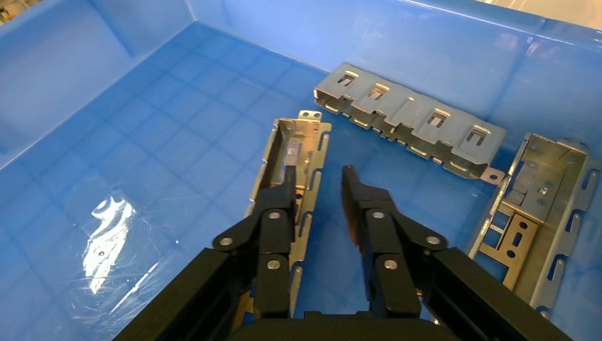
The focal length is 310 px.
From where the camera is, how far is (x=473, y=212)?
0.169 meters

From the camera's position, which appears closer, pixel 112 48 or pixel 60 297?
pixel 60 297

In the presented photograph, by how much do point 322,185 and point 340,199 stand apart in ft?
0.049

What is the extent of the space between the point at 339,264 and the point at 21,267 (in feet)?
0.628

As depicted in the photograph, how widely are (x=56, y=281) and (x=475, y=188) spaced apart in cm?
24.8

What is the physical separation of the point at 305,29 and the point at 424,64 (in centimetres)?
8.8

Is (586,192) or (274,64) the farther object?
(274,64)

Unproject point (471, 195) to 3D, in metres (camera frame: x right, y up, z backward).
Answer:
(0.096, -0.012, -0.174)

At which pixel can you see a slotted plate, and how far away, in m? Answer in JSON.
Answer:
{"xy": [540, 206], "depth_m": 0.158}

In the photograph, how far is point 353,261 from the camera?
16.4 centimetres

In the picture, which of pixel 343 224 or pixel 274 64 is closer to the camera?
pixel 343 224

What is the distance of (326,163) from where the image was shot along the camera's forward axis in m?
0.199

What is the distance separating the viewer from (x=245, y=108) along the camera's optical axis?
0.755 ft

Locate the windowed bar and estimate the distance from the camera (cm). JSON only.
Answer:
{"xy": [408, 121], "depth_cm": 18.6}

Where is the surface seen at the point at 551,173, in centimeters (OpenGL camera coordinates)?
(13.5, 0.0, -16.6)

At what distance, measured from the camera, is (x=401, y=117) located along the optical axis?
7.41 inches

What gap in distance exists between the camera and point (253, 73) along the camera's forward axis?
0.816 feet

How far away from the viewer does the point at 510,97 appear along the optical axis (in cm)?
16.6

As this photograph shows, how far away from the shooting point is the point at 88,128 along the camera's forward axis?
9.39 inches
